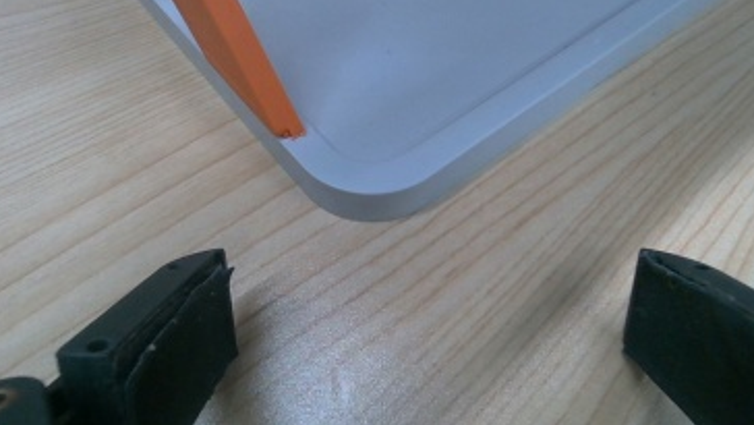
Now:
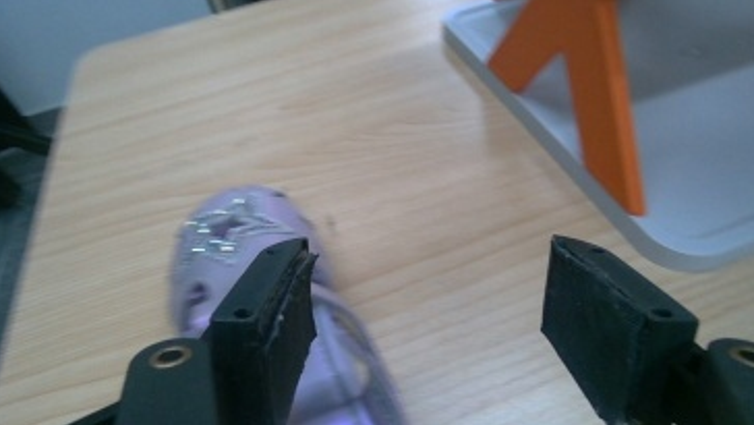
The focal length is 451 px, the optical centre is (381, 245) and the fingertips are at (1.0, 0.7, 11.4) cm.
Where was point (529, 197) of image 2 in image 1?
[135, 135]
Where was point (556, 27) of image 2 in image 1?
out of view
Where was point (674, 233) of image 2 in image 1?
[352, 156]
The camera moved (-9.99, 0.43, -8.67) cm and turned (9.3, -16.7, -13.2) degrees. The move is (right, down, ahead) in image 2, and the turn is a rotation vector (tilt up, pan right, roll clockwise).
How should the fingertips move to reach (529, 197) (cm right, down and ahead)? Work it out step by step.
Same point in image 1: (135, 135)
Lens distortion: small
Without the rotation = (135, 135) rotated by (-9.3, 16.7, 13.2) degrees = (309, 185)
Shift in x = 309 − 529 = -220 px
Pixels from centre = 309 − 381 = -72 px
Depth = (focal length × move right − pixels from centre × move ahead) ÷ shift = (451 × (-9.99) − (-72) × (-8.67)) ÷ (-220) = (-4505.49 − 624.24) ÷ (-220) = -5129.73 ÷ (-220) = 23.3 cm
Right of the camera = (x − centre x) × depth ÷ focal length = (529 − 381) × 23.3 ÷ 451 = 7.6 cm
Down from the camera = (y − centre y) × depth ÷ focal length = (197 − 245) × 23.3 ÷ 451 = -2.5 cm
From the fingertips = (right, down, depth) − fingertips = (7.6, -2.5, 23.3) − (1.0, 0.7, 11.4) = (6.6, -3.2, 11.9) cm
Between the fingers? no
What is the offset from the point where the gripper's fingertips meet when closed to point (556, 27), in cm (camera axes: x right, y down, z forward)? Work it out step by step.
Same point in image 1: out of view, so can't triangulate
Estimated depth ≈ 20.8 cm
Right of the camera = (x − centre x) × depth ÷ focal length = (556 − 381) × 20.8 ÷ 451 = 8.1 cm
Down from the camera = (y − centre y) × depth ÷ focal length = (27 − 245) × 20.8 ÷ 451 = -10.1 cm
From the fingertips = (right, down, depth) − fingertips = (8.1, -10.1, 20.8) − (1.0, 0.7, 11.4) = (7.1, -10.8, 9.4) cm
Between the fingers? no
